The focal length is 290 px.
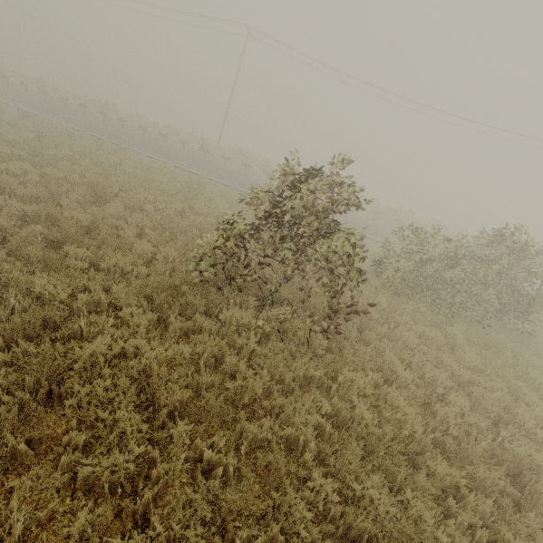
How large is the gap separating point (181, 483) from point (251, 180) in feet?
68.9

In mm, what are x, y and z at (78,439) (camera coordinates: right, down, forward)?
(-2190, 1892, 3286)

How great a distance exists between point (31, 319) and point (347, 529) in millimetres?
5001

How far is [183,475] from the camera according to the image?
11.6 feet

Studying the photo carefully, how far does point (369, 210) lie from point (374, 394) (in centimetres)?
2169

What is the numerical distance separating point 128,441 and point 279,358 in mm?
2620

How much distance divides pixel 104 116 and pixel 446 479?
3294cm

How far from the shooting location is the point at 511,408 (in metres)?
6.71

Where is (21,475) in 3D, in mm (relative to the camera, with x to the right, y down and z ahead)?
(-2618, 2126, 3030)

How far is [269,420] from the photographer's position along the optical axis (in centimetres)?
442

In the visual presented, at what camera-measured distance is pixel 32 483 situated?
3005 mm

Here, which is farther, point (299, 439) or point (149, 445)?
point (299, 439)

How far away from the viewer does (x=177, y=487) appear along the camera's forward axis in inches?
132

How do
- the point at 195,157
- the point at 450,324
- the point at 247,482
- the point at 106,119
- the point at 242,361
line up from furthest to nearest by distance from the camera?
the point at 106,119
the point at 195,157
the point at 450,324
the point at 242,361
the point at 247,482

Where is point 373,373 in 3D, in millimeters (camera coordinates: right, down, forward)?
(2102, 2098, 6078)

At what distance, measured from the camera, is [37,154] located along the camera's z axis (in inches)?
448

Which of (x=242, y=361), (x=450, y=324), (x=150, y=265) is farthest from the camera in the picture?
(x=450, y=324)

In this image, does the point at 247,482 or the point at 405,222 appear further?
the point at 405,222

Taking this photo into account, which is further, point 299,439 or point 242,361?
point 242,361

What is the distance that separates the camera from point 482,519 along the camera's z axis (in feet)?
13.5

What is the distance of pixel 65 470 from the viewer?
3.09 meters
